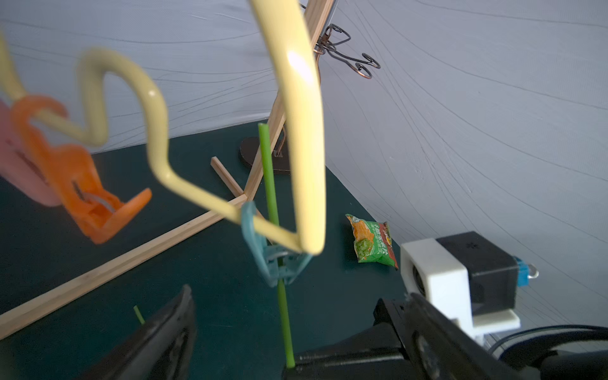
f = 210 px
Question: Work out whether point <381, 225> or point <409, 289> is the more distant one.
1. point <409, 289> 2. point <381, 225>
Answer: 2. point <381, 225>

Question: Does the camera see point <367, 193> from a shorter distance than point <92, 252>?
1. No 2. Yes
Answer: 1. No

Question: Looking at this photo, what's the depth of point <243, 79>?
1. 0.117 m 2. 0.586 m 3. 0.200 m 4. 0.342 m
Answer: 2. 0.586 m

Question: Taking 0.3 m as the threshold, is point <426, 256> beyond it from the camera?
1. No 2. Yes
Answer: 1. No

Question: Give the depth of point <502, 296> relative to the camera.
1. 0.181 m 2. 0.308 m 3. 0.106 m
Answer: 3. 0.106 m

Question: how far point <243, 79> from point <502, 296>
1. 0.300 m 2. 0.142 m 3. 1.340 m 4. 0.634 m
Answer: 4. 0.634 m

